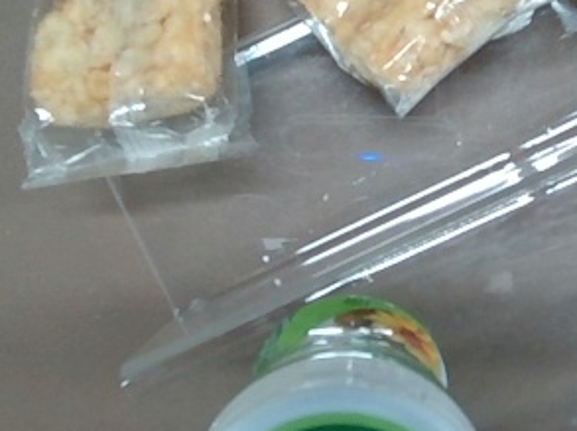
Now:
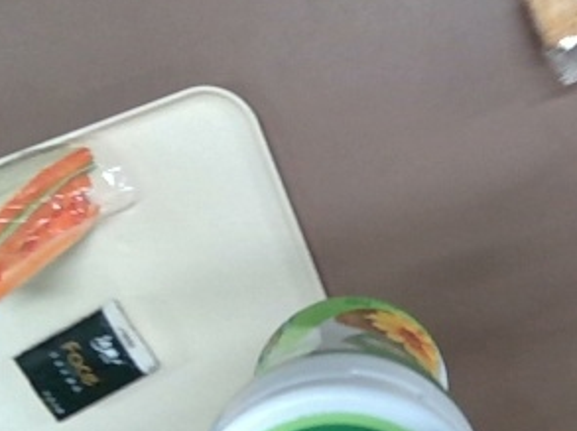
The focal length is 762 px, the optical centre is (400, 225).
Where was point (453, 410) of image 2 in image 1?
moved
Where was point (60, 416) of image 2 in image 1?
out of view
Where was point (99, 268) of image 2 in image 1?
out of view
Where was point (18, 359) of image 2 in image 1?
out of view
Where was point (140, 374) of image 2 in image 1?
out of view
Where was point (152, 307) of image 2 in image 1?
out of view
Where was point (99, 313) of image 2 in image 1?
out of view
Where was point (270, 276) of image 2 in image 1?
out of view
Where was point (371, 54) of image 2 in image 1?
out of view
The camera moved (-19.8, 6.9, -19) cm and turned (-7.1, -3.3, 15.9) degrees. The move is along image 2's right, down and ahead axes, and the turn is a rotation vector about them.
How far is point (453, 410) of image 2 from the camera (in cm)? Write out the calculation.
Match in image 1: it moved, so can't triangulate
Depth by eye ≈ 13.4 cm
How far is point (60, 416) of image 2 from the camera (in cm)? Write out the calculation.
Match in image 1: out of view, so can't triangulate
Depth by eye ≈ 50.7 cm
